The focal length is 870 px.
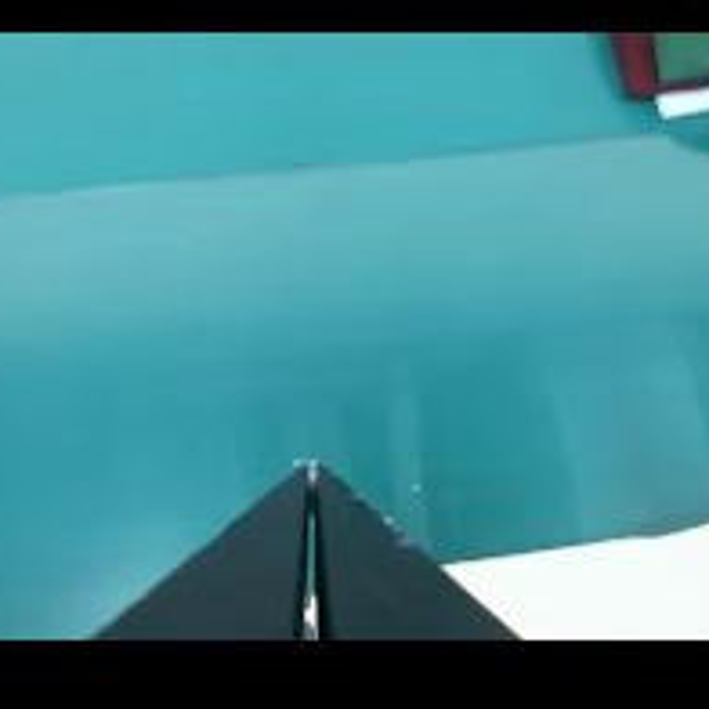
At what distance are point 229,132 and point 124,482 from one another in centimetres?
27.9

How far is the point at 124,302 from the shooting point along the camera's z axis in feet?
1.959

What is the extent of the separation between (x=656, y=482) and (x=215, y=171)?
1.235 ft

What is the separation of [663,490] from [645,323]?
0.402 feet

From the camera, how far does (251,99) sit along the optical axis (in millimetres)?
667

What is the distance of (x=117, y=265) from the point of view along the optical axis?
609 mm

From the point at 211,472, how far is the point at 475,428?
17.6 centimetres

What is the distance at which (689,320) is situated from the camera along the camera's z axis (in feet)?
2.049

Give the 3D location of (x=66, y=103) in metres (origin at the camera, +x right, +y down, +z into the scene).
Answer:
(-0.220, -0.193, 0.656)

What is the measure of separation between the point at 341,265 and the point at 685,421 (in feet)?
0.848

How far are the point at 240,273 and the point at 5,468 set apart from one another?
0.208 m

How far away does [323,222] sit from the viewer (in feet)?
2.080

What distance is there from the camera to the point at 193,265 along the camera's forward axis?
2.014ft

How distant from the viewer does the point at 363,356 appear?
600 millimetres

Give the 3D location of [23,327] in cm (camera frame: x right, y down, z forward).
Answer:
(-22.5, -1.8, 58.4)

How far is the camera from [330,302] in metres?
0.618

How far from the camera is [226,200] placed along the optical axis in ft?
2.086

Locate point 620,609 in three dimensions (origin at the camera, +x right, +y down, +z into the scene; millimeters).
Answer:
(157, 151, 518)
